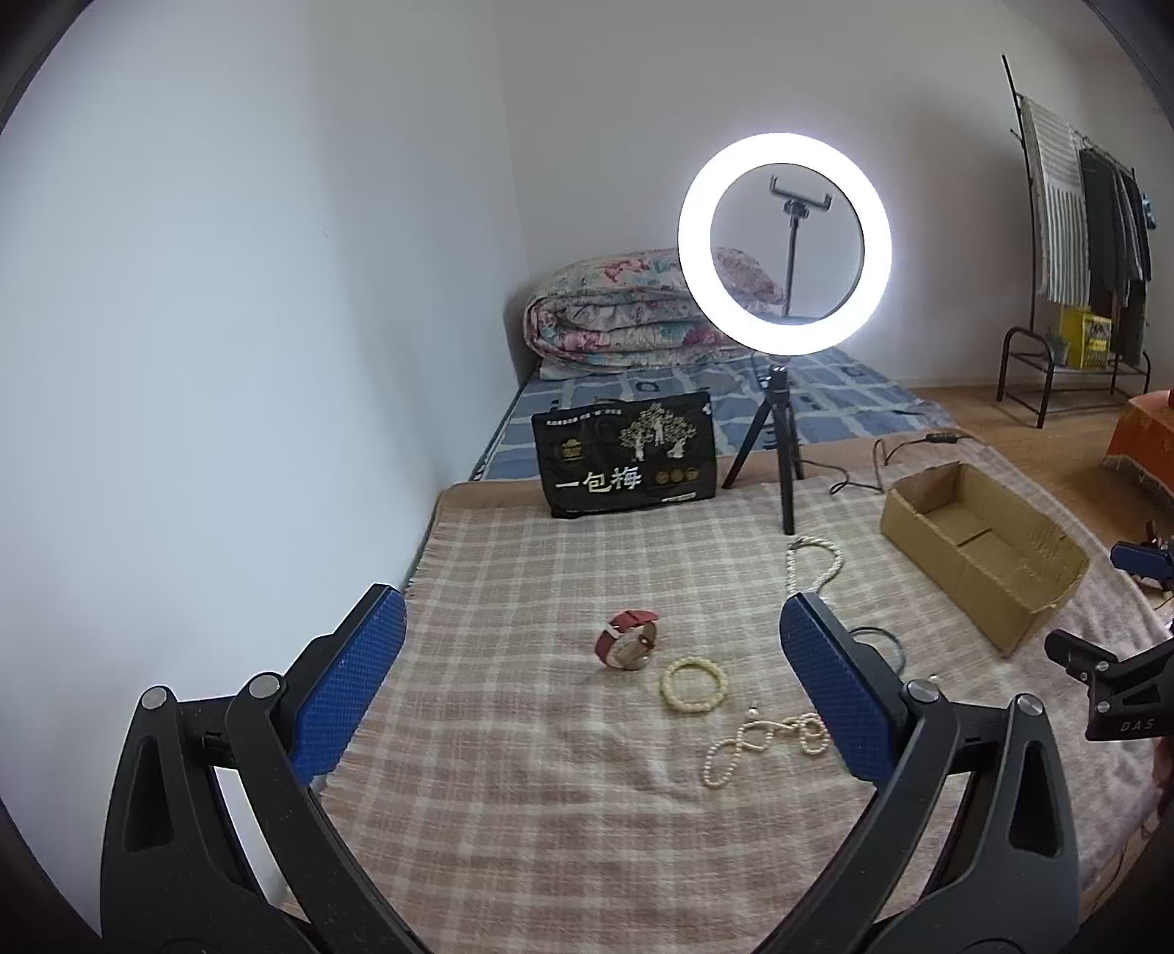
Of the black bag near (628, 456) and the red-strapped watch, the narrower object in reality is the red-strapped watch.
Vertical direction of the red-strapped watch from the black bag near (628, 456) in the frame: down
Compared with the black bag near (628, 456), the red-strapped watch is, in distance from the camera, closer.
